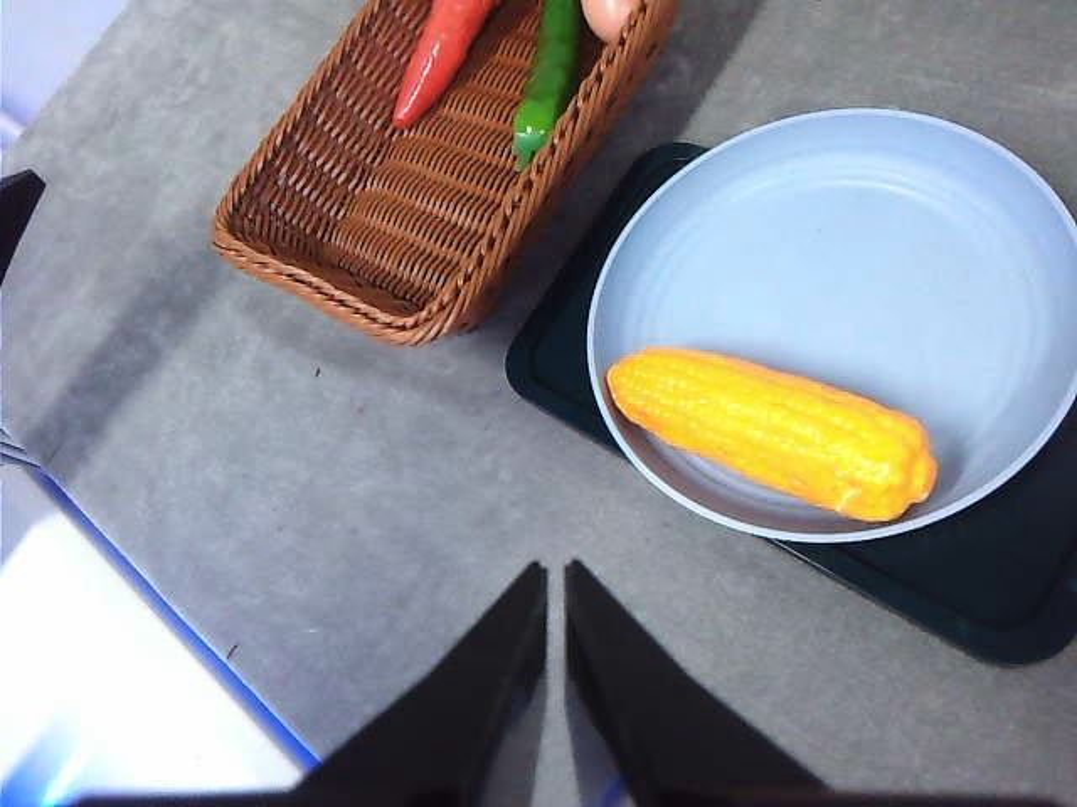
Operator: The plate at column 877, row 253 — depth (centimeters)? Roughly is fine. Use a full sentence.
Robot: Measured from the camera, the plate at column 877, row 253 is 34 centimeters away.
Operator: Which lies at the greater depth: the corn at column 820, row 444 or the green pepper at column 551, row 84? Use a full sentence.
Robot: Looking at the corn at column 820, row 444 and the green pepper at column 551, row 84, the one further back is the green pepper.
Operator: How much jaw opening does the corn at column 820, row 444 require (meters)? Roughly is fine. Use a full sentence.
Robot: Width-wise, the corn at column 820, row 444 comes in at 0.04 meters.
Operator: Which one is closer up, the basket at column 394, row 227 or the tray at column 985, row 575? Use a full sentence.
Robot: Between the basket at column 394, row 227 and the tray at column 985, row 575, the one more in the foreground is the tray.
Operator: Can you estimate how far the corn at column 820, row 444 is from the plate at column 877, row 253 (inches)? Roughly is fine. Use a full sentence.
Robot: The distance separating the plate at column 877, row 253 and the corn at column 820, row 444 is roughly 5 inches.
